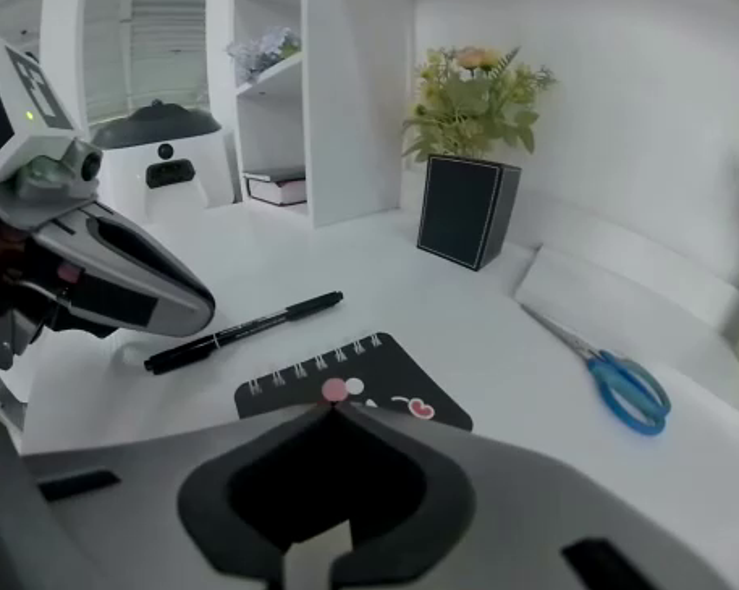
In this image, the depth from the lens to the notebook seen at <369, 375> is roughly 0.143m.
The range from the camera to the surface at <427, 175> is 0.269m.
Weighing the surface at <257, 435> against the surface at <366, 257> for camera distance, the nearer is the surface at <257, 435>.
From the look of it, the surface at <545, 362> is 0.163m from the camera.
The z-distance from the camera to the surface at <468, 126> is 0.298m.
